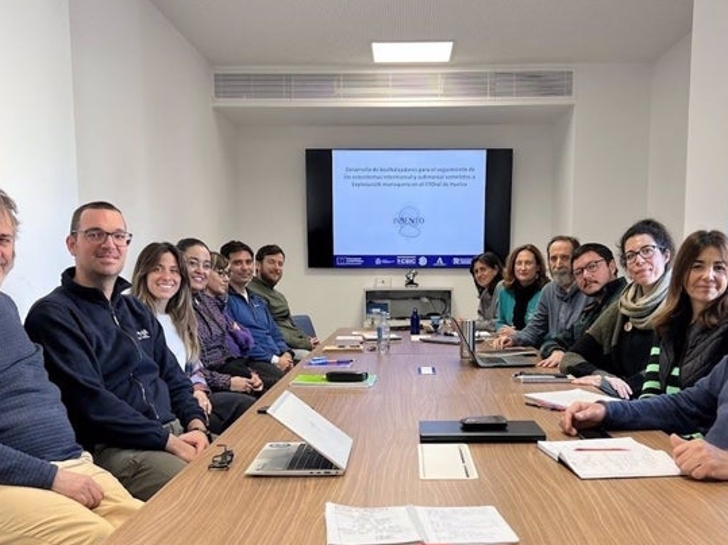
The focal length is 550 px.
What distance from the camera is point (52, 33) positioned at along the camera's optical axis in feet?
8.33

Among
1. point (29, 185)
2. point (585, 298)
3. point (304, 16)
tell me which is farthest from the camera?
point (304, 16)

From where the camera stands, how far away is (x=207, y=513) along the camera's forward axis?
3.60 feet

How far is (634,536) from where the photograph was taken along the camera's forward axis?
3.14 ft

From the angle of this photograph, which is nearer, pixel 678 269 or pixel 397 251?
pixel 678 269

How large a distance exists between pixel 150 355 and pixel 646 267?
6.96 ft

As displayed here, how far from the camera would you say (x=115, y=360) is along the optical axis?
6.70ft

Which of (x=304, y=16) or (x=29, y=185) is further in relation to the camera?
(x=304, y=16)

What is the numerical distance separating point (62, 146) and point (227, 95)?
274 cm

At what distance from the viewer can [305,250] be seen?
19.4ft

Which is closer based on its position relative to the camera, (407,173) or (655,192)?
(655,192)

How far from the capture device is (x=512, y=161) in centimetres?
569

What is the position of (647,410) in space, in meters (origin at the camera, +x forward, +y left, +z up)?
(1.56, -0.82, -0.40)

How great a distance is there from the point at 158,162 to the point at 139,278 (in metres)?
1.59

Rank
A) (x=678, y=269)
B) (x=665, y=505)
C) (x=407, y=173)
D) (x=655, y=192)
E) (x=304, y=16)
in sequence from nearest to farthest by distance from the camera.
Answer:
(x=665, y=505) < (x=678, y=269) < (x=304, y=16) < (x=655, y=192) < (x=407, y=173)

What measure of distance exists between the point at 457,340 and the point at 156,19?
304 cm

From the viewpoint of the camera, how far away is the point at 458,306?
19.1 feet

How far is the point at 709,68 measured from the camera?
9.10ft

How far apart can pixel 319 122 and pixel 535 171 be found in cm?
230

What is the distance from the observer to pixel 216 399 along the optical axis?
9.54ft

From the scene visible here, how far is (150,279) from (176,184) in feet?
6.02

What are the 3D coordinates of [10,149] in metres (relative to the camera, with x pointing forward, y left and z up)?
(2.25, 1.38, 0.48)

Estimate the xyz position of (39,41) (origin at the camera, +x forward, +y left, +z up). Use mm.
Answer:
(2452, 1377, 988)
